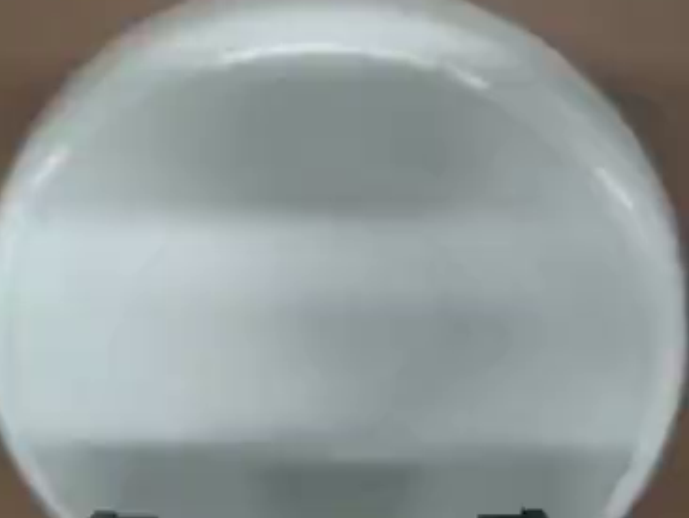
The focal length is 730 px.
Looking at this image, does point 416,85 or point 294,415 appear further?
point 294,415

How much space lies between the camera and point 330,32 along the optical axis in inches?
5.87

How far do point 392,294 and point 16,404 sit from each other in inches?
3.76

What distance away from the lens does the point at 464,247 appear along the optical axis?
0.158 meters

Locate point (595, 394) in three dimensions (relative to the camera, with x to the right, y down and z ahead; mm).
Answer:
(59, 32, 166)

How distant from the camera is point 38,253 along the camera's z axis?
6.49 inches

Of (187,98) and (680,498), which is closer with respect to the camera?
(187,98)

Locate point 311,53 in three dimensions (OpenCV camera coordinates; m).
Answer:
(-0.007, -0.041, 0.149)

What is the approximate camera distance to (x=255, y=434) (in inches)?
6.85

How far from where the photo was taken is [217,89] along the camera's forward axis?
15.2 cm

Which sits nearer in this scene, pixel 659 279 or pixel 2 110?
pixel 659 279

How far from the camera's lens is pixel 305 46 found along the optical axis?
14.9 centimetres

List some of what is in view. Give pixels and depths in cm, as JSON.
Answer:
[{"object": "white plate", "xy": [336, 307], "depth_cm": 16.4}]

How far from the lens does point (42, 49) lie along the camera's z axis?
0.180 meters

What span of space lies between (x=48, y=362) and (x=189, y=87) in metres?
0.074

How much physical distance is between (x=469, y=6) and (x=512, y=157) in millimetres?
37

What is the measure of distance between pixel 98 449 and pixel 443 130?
112 millimetres

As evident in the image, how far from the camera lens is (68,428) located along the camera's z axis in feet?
0.582
